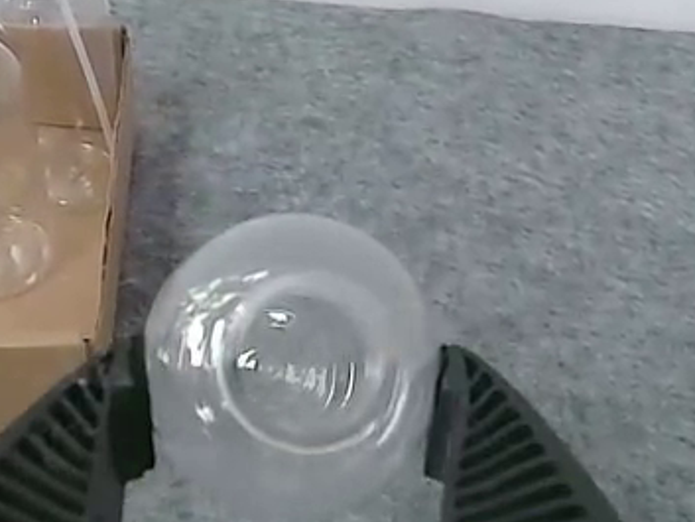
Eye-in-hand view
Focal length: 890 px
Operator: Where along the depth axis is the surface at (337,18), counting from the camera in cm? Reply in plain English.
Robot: Roughly 44.7 centimeters.
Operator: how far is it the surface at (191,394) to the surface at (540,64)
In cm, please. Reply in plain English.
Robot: Estimated: 34.9 centimeters.
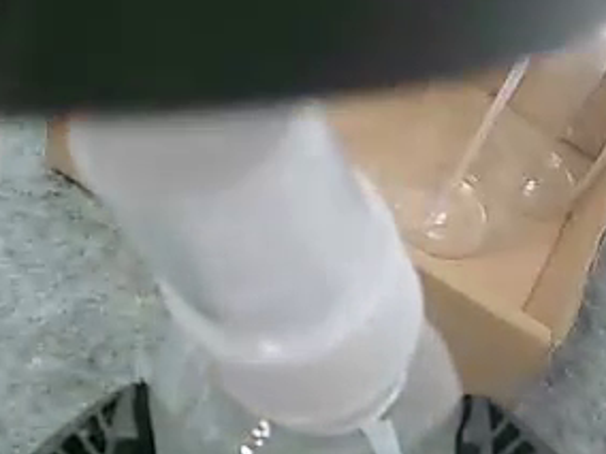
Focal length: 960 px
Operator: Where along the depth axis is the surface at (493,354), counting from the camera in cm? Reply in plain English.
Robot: Roughly 25.2 centimeters.
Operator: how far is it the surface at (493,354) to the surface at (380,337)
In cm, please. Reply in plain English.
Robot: Estimated: 15.6 centimeters.
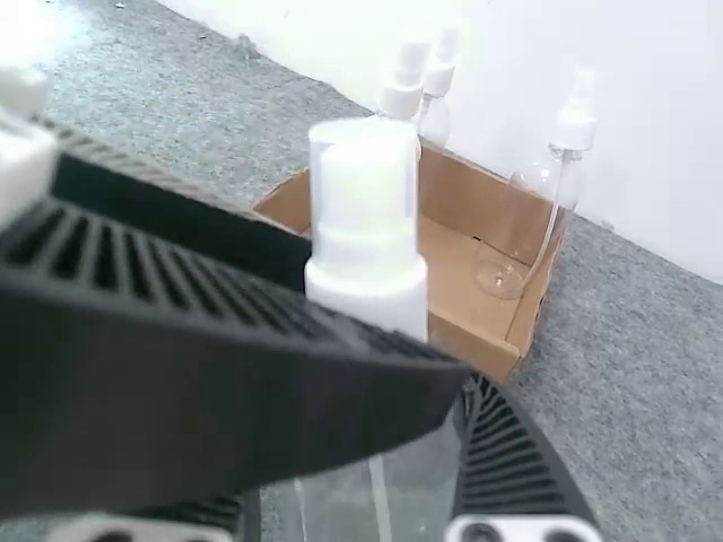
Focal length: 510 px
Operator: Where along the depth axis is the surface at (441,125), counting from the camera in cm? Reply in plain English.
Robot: Roughly 33.2 centimeters.
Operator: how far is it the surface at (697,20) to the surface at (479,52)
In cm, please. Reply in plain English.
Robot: Estimated: 16.2 centimeters.
